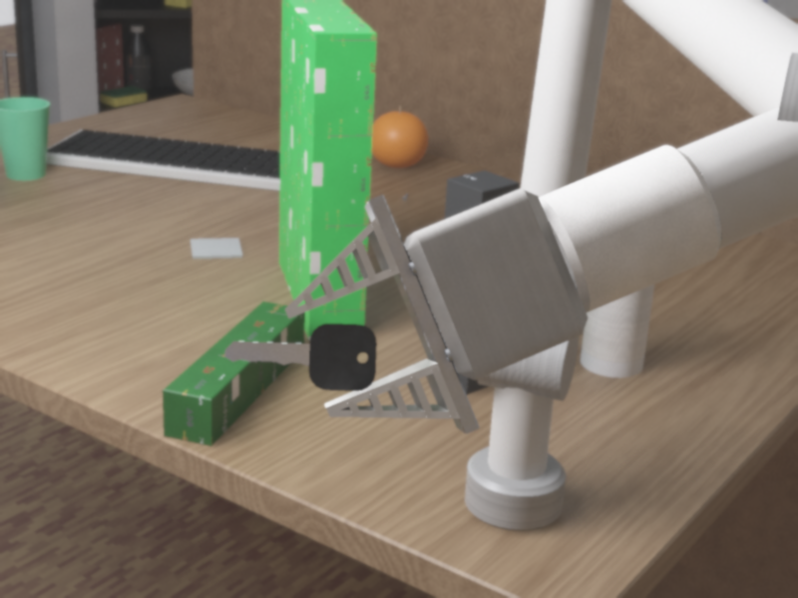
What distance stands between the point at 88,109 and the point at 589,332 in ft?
6.493

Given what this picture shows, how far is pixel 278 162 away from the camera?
1613mm

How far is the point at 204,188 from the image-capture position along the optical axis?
1.552m

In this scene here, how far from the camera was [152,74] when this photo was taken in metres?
3.164

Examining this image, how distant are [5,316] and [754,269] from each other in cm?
80.4

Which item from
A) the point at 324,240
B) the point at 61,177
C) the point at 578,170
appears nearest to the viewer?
the point at 578,170

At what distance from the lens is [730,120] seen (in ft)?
4.960

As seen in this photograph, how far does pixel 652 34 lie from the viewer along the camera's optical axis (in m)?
1.538

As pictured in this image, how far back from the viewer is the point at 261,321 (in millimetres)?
1084

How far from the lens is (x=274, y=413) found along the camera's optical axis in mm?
1018

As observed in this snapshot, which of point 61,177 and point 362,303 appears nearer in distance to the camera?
point 362,303

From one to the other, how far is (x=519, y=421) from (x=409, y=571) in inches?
5.08

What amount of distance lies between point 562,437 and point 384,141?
725 mm

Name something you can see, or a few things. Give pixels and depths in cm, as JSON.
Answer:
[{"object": "key", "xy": [321, 356], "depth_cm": 45.6}, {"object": "cup", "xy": [24, 137], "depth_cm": 151.9}]

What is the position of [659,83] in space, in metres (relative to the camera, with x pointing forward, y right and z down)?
(1.552, 0.328, -0.272)

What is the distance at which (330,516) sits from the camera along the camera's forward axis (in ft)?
2.900

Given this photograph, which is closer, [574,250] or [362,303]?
[574,250]

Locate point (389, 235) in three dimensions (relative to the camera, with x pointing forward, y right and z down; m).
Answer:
(0.449, -0.003, -0.023)
